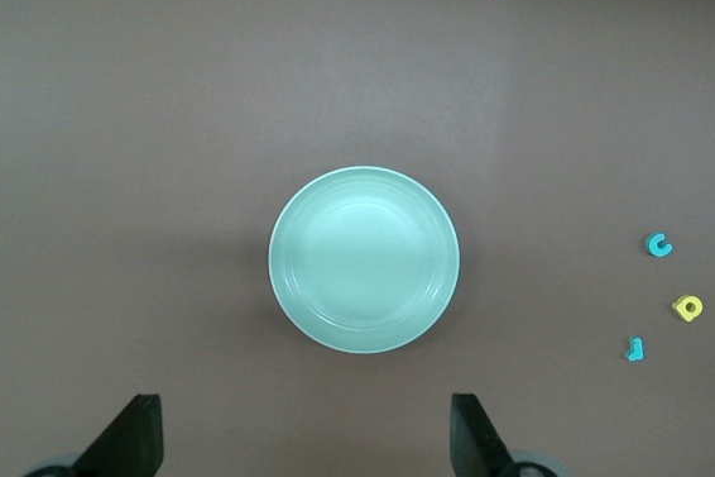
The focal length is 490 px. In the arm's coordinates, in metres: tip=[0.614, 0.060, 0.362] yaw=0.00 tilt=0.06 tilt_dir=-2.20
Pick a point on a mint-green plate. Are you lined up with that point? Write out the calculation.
Mint-green plate: pixel (364, 244)
Going straight down, the gripper lands at: (340, 231)
Offset right in the picture ≈ 0.025 m
Offset up in the picture ≈ -0.015 m
Picture right, in the arm's axes = (cos(yaw), sin(yaw)) = (cos(0.00), sin(0.00)) = (1.000, 0.000)
Picture up, in the arm's axes = (-sin(yaw), cos(yaw)) = (0.000, 1.000)
Move = offset right · picture right + offset up · picture up = 0.025 · (1.000, 0.000) + (-0.015) · (0.000, 1.000) = (0.025, -0.015) m
Target = tip + move = (0.614, 0.060) + (0.025, -0.015) = (0.639, 0.045) m
Length of the move = √(0.025² + (-0.015)²) = 0.029 m
Lined up (within 0.02 m)? 0.029 ≥ 0.02, so no
